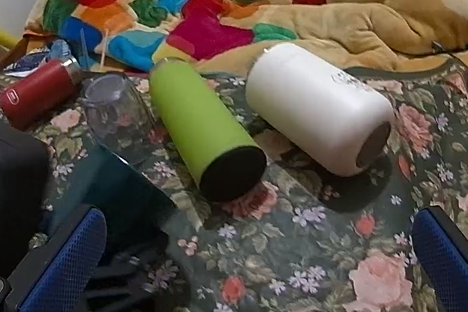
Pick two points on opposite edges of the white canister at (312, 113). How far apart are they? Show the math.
Real span ≈ 7.8 cm
Edge pixels: (294, 143), (341, 69)
Span in pixels = √((341 − 294)² + (143 − 69)²) = 88 px
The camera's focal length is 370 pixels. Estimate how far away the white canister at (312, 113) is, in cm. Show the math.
Distance from the camera = focal length × real span / span in pixels = 370 × 7.8 / 88 = 32.8 cm
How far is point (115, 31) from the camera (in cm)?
75.1
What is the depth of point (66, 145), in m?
0.402
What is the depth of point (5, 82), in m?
0.702
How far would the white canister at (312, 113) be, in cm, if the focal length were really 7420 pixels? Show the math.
Distance from the camera = focal length × real span / span in pixels = 7420 × 7.8 / 88 = 657.7 cm
